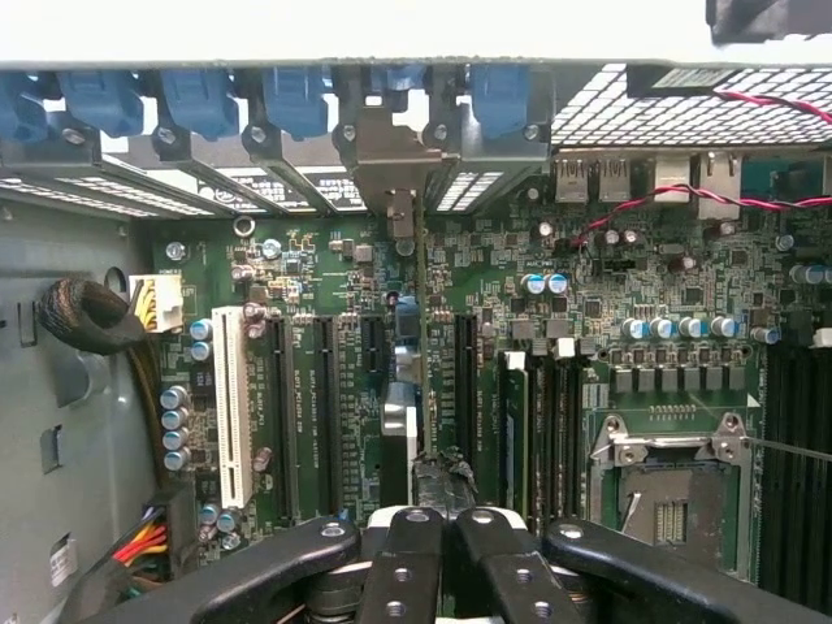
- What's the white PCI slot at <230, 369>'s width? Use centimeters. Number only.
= 1.3
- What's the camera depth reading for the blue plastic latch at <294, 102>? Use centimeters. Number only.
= 10.2
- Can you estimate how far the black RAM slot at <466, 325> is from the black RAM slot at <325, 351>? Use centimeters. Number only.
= 6.2
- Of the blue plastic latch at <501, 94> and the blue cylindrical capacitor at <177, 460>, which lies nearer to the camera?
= blue plastic latch
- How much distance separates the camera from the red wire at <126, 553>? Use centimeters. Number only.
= 18.8
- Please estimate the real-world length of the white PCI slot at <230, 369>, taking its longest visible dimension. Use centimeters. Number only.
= 8.6
